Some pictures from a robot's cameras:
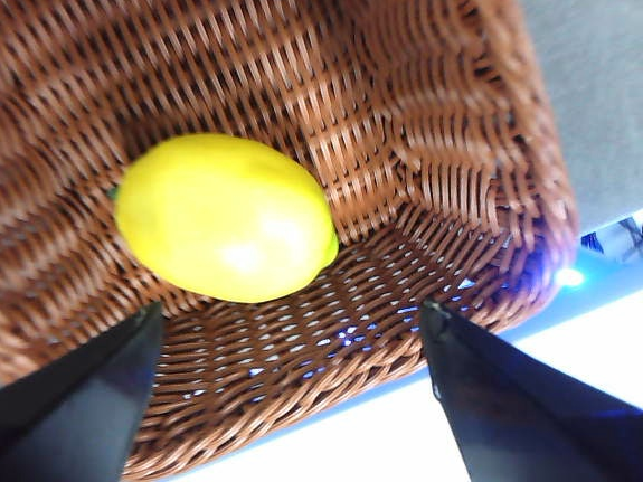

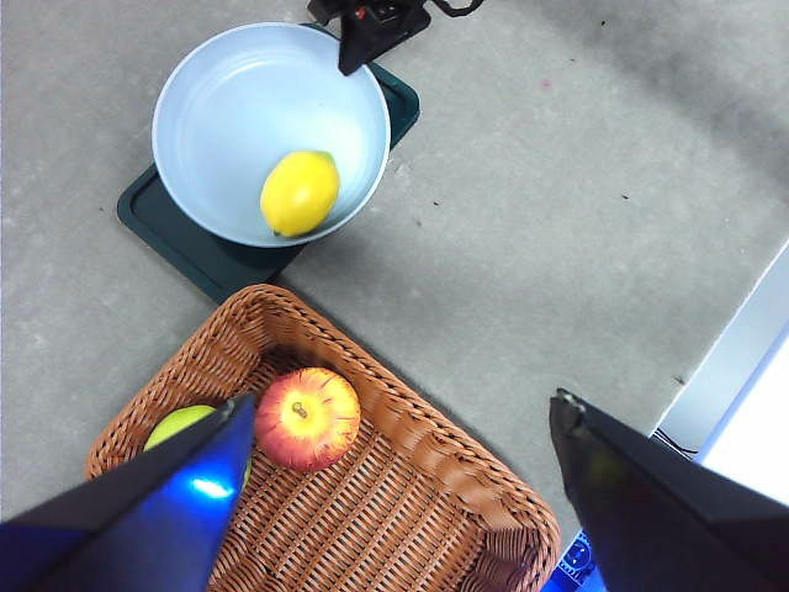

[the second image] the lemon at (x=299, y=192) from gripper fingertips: 35.0 centimeters
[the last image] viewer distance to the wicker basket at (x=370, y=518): 42.6 centimeters
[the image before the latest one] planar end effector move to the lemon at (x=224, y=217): left by 2.3 centimeters, up by 1.3 centimeters
